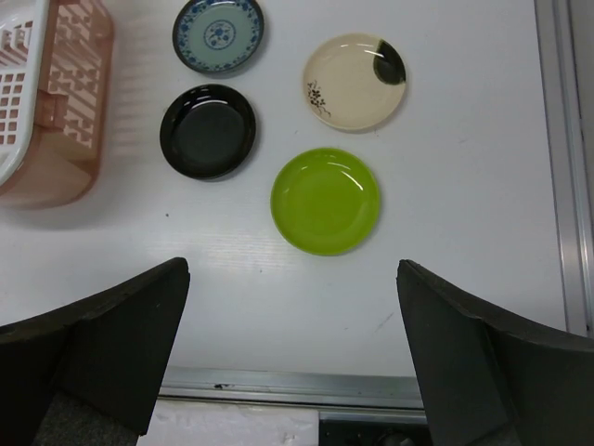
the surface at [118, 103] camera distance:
0.591 m
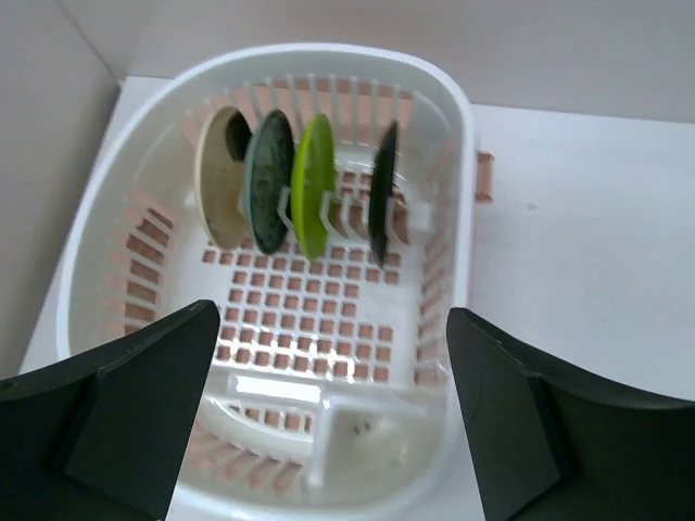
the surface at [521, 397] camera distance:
0.084 m
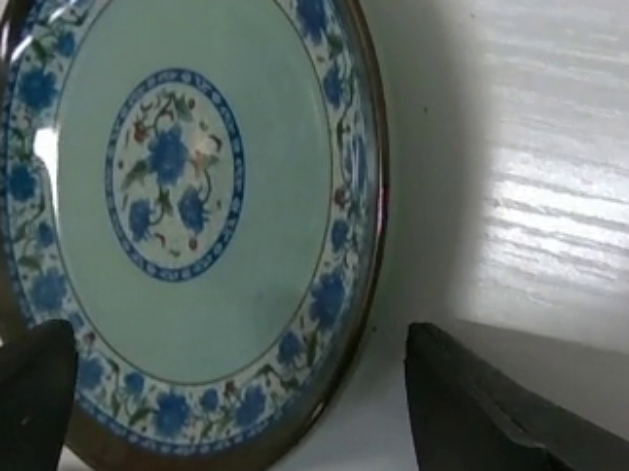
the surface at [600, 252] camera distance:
0.131 m
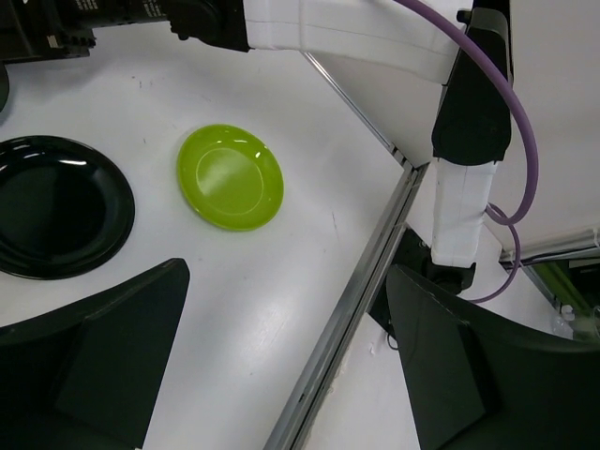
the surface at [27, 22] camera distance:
0.321 m
